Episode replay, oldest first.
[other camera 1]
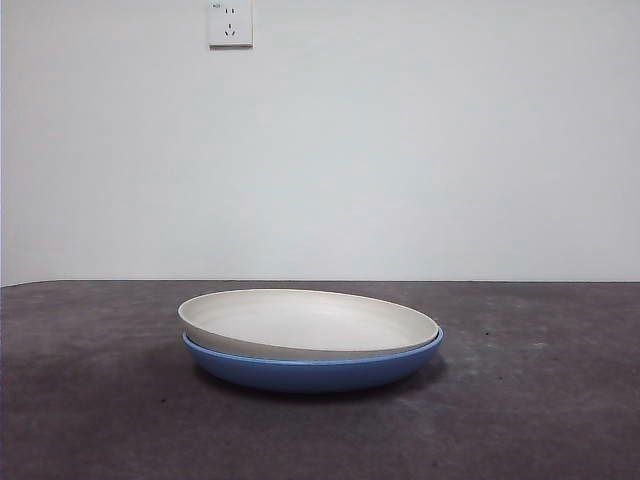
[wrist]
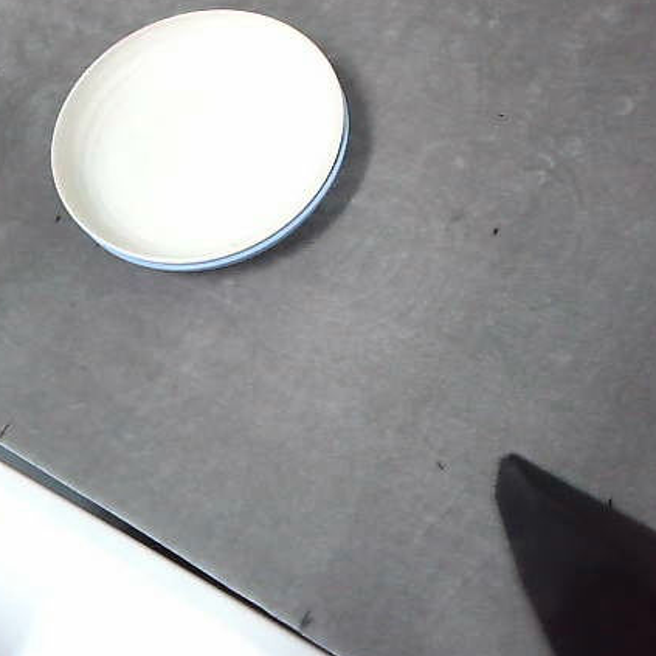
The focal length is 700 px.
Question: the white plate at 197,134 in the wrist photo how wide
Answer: around 20.1 cm

